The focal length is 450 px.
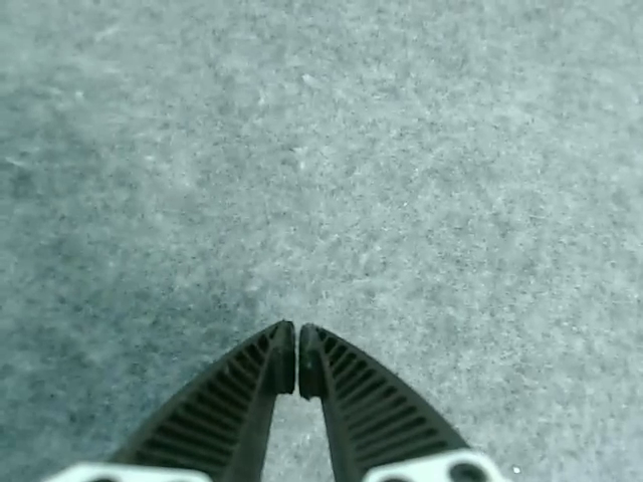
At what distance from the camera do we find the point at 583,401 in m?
0.165

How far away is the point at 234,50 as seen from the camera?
19.2cm

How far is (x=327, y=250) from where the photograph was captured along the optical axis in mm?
169

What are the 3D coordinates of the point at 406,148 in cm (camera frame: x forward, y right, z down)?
(18.9, 3.1, -3.9)

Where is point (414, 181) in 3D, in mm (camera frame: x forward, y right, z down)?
(184, 33, -25)

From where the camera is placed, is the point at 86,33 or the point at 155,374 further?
the point at 86,33

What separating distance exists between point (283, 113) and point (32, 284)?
0.110 metres

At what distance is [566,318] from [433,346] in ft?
0.176

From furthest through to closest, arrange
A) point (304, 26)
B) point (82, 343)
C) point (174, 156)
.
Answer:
point (304, 26), point (174, 156), point (82, 343)

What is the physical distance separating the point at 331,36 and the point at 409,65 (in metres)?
0.037

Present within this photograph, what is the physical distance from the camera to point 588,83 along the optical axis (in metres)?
0.215

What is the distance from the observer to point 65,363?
14.6 cm

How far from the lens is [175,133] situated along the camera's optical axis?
17.6cm

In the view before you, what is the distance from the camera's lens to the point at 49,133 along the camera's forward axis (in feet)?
0.555

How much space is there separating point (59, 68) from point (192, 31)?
0.054 metres

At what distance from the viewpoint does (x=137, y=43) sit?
0.613 feet

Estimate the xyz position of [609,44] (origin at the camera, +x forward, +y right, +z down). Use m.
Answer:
(0.225, 0.138, -0.098)

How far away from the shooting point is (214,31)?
7.64 inches

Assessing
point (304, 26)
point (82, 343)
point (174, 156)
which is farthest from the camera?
point (304, 26)

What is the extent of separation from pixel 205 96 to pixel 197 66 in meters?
0.015

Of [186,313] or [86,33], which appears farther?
[86,33]

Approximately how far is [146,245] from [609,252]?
18.0cm
